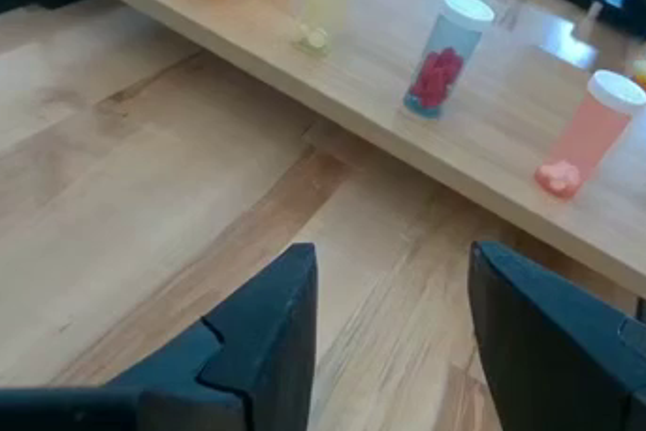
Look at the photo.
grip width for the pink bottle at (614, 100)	2 cm.
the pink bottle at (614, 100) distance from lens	27 cm.
